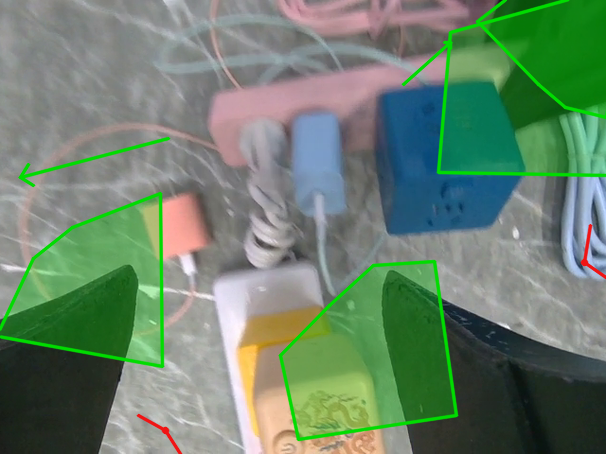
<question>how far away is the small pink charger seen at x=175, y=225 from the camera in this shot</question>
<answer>29.7 cm.</answer>
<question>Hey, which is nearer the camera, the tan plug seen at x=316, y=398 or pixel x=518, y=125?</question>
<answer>The tan plug seen at x=316, y=398, I think.</answer>
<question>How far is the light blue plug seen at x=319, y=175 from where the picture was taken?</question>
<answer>The camera is 21.6 cm from the light blue plug seen at x=319, y=175.</answer>
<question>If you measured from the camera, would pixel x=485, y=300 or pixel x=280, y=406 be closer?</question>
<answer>Should be pixel x=280, y=406.</answer>
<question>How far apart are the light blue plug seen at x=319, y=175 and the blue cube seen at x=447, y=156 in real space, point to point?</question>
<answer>About 6.2 cm, straight-line.</answer>
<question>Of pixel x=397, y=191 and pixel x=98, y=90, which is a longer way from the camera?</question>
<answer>Pixel x=98, y=90, I'd say.</answer>
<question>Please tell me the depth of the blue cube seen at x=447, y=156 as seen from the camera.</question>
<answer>It's about 19.4 cm away.</answer>
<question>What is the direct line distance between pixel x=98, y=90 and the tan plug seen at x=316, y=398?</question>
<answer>roughly 28.3 cm</answer>
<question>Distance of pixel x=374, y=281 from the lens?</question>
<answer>Looks like 33.3 cm.</answer>
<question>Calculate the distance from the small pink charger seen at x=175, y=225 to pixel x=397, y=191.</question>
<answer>17.0 cm or so.</answer>
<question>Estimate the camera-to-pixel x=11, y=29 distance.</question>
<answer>About 30.9 cm.</answer>
